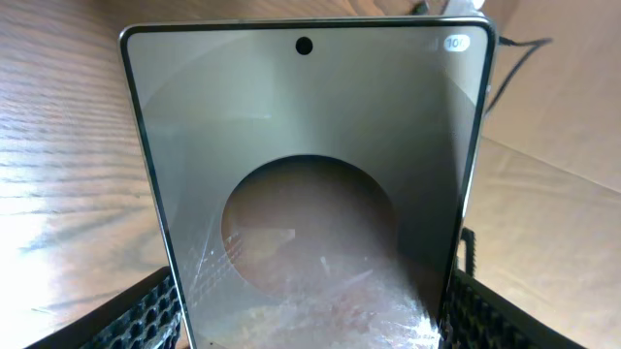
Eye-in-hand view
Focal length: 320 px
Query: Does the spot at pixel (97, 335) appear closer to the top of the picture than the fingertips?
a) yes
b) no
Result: b
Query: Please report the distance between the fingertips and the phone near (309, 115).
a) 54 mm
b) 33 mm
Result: a
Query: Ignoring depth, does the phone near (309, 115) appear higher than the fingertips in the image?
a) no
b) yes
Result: b
